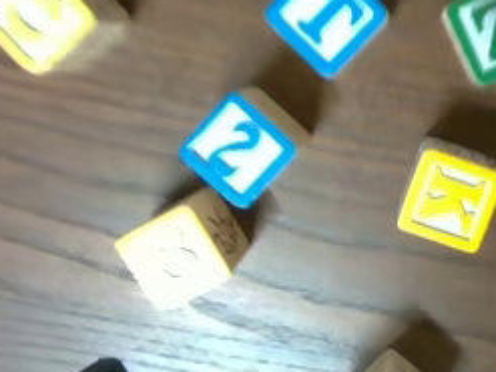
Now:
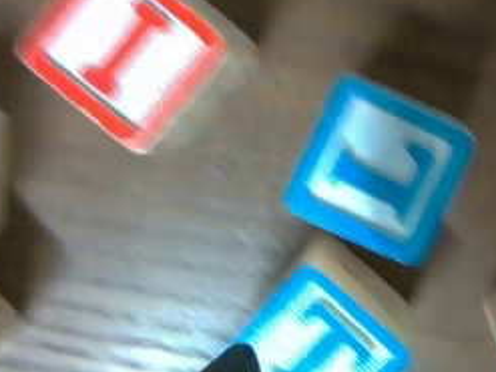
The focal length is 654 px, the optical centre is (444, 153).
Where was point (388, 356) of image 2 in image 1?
[374, 15]
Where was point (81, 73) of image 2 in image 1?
out of view
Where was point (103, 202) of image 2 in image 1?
out of view
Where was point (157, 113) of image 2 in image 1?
out of view
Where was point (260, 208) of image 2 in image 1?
out of view
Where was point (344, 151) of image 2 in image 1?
out of view
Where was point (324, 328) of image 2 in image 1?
out of view
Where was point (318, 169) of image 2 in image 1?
out of view
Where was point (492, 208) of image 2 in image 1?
out of view
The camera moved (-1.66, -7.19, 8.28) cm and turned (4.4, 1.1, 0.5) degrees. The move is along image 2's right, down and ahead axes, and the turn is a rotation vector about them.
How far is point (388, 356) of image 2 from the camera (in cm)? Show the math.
Match in image 1: (374, 15)
Lens distortion: small
Without the rotation = (374, 15) rotated by (-4.4, -1.1, -0.5) degrees = (361, 67)
Shift in y = 67 - 356 = -289 px
Pixels from centre = 67 - 153 = -86 px
Depth = (focal length × move down - pixels from centre × move ahead) / shift = (654 × (-7.19) - (-86) × 8.28) / (-289) = (-4702.26 - (-712.08)) / (-289) = -3990.18 / (-289) = 13.8 cm
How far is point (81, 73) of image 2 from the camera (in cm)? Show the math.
Match in image 1: out of view, so can't triangulate
Depth ≈ 12.8 cm
